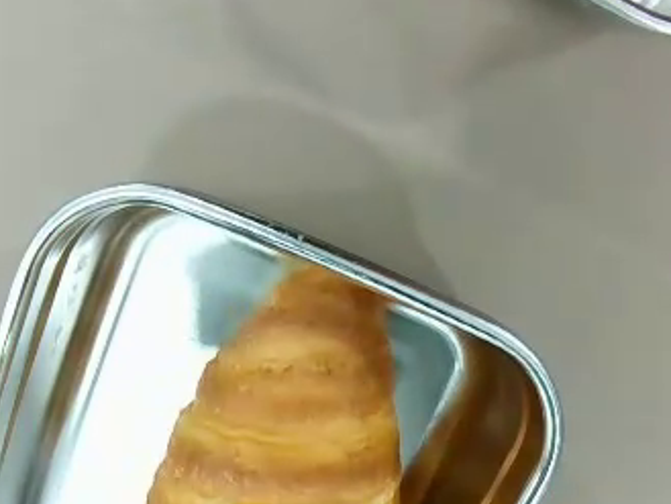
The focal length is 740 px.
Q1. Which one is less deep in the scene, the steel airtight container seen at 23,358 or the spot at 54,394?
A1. steel airtight container seen at 23,358

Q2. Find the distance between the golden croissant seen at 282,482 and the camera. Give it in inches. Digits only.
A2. 6.8

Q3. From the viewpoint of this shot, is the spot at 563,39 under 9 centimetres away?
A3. no

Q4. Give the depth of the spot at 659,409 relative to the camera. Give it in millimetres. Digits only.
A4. 214

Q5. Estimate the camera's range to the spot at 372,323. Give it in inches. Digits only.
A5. 7.3

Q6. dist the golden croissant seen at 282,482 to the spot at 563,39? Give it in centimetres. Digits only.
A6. 14.0

